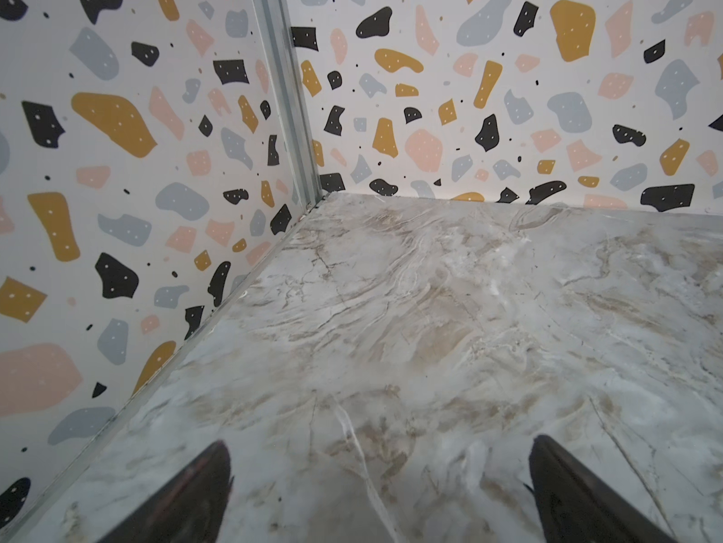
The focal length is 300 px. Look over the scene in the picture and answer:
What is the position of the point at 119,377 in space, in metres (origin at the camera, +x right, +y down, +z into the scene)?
(-0.223, 0.092, 0.293)

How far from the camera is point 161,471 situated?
20.4 cm

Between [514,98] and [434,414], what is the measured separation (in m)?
0.388

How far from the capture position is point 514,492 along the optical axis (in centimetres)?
16.7

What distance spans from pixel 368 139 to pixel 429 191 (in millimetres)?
124

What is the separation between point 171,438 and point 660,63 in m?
0.585

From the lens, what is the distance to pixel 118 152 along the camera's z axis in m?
0.280

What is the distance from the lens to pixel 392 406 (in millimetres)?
216

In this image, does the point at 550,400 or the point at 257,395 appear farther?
the point at 257,395

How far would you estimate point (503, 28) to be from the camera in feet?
1.191

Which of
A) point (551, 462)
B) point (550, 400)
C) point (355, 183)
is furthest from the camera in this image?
point (355, 183)

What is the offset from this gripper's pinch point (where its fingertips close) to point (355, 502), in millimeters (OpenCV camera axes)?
(-8, 72, 82)

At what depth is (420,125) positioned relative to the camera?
45.1 centimetres

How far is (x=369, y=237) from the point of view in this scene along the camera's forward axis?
39.3cm

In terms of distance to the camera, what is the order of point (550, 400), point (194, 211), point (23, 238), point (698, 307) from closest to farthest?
point (550, 400) → point (23, 238) → point (698, 307) → point (194, 211)

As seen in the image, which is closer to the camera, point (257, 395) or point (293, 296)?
point (257, 395)

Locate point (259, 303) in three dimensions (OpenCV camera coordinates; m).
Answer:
(-0.103, 0.031, 0.320)

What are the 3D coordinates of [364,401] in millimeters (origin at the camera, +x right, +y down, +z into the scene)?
(3, 90, 223)

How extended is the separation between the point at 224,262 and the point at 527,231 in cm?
38.3

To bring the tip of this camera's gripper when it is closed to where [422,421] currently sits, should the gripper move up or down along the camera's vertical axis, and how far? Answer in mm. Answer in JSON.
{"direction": "down", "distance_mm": 43}

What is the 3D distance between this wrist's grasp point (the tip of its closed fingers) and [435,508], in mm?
110

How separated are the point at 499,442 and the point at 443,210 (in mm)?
305

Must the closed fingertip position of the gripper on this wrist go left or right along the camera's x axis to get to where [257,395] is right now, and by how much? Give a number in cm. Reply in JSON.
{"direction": "left", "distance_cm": 8.4}

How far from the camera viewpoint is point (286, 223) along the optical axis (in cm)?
51.8

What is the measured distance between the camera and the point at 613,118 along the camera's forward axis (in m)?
0.370

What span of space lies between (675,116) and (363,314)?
0.435 meters

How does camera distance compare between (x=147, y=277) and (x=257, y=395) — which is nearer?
(x=257, y=395)
